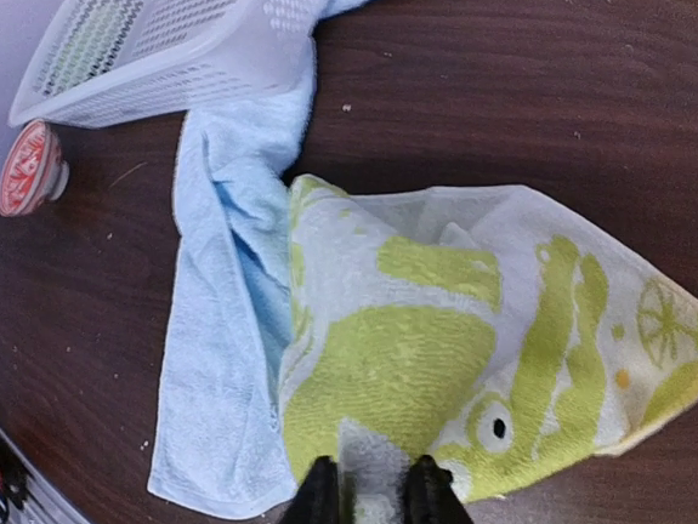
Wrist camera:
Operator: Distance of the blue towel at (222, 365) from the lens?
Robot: Around 0.272 m.
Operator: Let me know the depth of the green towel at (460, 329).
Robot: That's 0.105 m.
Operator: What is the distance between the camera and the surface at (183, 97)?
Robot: 0.284 m or so.
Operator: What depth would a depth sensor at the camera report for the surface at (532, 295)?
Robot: It's about 0.189 m away.
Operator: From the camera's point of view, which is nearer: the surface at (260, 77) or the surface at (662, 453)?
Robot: The surface at (662, 453).
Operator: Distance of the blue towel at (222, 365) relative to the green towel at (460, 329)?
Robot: Roughly 0.211 m.
